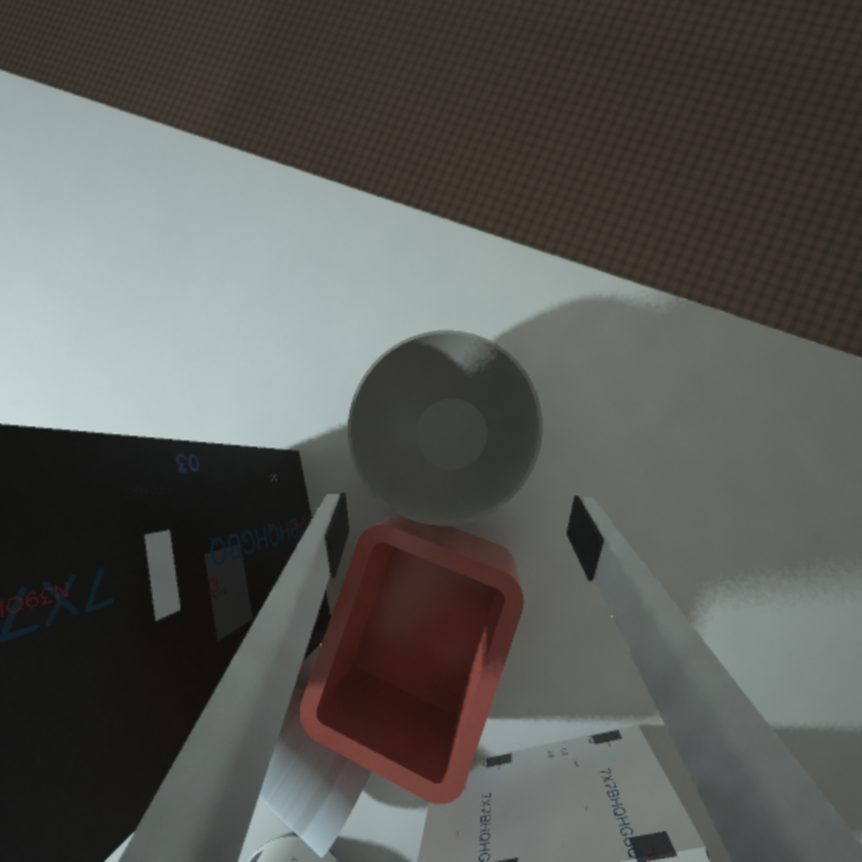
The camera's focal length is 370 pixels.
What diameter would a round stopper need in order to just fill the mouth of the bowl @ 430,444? 103 mm
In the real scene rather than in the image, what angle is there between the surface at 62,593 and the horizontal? 90°
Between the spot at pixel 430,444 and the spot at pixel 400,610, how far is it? 108 mm
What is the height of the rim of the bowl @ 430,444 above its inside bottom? 48 mm
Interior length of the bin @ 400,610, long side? 95 mm
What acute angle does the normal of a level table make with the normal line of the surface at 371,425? 67°
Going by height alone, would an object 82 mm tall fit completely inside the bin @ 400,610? No
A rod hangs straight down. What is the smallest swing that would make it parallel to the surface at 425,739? 0°
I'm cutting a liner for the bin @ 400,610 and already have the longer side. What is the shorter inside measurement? 70 mm
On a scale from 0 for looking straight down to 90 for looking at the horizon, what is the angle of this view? 11°
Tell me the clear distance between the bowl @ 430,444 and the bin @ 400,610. 5 mm
